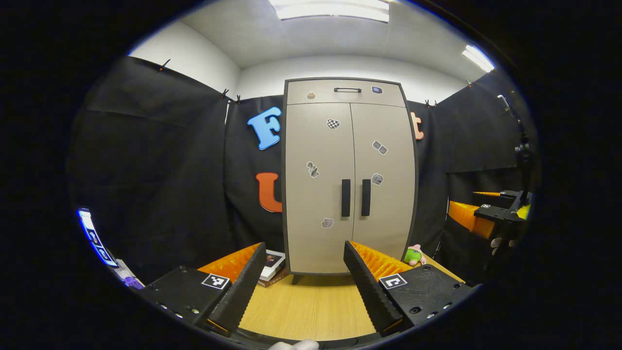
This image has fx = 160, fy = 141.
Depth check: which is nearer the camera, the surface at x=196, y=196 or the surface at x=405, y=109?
the surface at x=405, y=109
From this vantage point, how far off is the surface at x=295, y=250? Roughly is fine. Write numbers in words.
fifty-seven centimetres
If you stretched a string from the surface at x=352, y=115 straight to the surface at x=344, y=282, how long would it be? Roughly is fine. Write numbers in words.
ninety-three centimetres
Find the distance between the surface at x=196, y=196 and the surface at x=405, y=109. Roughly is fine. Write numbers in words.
one hundred nineteen centimetres
